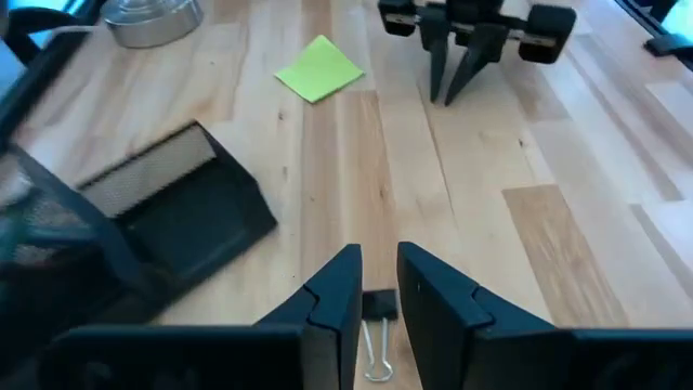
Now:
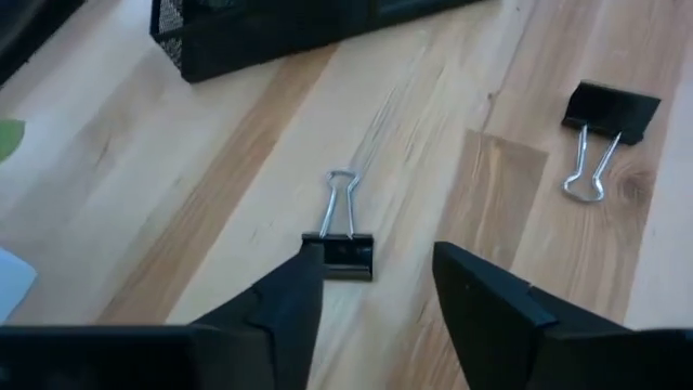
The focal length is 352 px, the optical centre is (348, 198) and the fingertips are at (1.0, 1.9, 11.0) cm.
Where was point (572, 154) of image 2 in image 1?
[364, 346]
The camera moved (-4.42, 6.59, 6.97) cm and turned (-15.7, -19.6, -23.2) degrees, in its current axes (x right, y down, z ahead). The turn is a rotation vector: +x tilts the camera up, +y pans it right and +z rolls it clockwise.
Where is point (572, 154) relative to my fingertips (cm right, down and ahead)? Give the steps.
Match in image 1: (364, 346)
Lens distortion: small
Corrected for the turn = (364, 346) rotated by (15.7, 19.6, 23.2) degrees = (442, 266)
Shift in x = 442 - 572 = -130 px
Pixels from centre = 442 - 348 = 94 px
Depth = (focal length * move right - pixels from centre * move ahead) / shift = (352 * (-4.42) - 94 * 6.97) / (-130) = (-1555.84 - 655.18) / (-130) = -2211.02 / (-130) = 17.0 cm
Right of the camera = (x - centre x) * depth / focal length = (572 - 348) * 17.0 / 352 = 10.8 cm
Down from the camera = (y - centre y) * depth / focal length = (154 - 198) * 17.0 / 352 = -2.1 cm
From the fingertips = (right, down, depth) - fingertips = (10.8, -2.1, 17.0) - (1.0, 1.9, 11.0) = (9.8, -4.0, 6.0) cm
Is that point where the fingertips would close? no
